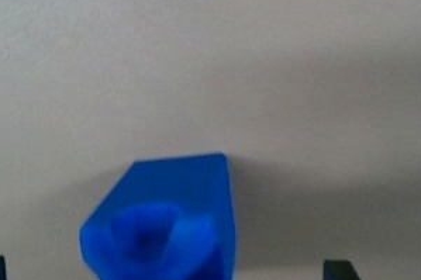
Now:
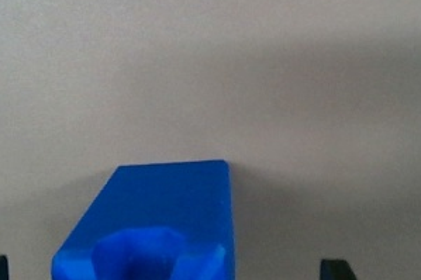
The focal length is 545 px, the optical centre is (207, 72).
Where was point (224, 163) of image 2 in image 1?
[223, 155]
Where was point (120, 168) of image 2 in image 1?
[135, 163]
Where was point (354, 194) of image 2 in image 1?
[334, 178]
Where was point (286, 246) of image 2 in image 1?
[279, 225]
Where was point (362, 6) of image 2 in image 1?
[332, 18]
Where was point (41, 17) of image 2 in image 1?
[65, 40]
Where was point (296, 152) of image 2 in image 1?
[283, 144]
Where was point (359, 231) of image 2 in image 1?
[341, 210]
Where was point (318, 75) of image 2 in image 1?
[298, 77]
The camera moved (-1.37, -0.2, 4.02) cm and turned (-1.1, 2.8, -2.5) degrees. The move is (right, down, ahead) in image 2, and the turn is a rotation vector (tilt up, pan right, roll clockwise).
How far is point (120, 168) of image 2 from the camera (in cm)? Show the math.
In image 1: (135, 163)
Lens distortion: small
Corrected for the turn = (135, 163) rotated by (1.1, -2.8, 2.5) degrees = (104, 149)
Disparity in y = 149 - 168 = -19 px
Pixels from centre = 149 - 72 = 77 px
Depth = (focal length * move down - pixels from centre * move ahead) / disparity = (545 * (-0.2) - 77 * 4.02) / (-19) = (-109 - 309.54) / (-19) = -418.54 / (-19) = 22.0 cm
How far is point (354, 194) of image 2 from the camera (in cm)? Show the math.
In image 1: (334, 178)
Lens distortion: small
Corrected for the turn = (334, 178) rotated by (1.1, -2.8, 2.5) degrees = (301, 171)
Disparity in x = 301 - 354 = -53 px
Pixels from centre = 301 - 207 = 94 px
Depth = (focal length * move right - pixels from centre * move ahead) / disparity = (545 * (-1.37) - 94 * 4.02) / (-53) = (-746.65 - 377.88) / (-53) = -1124.53 / (-53) = 21.2 cm
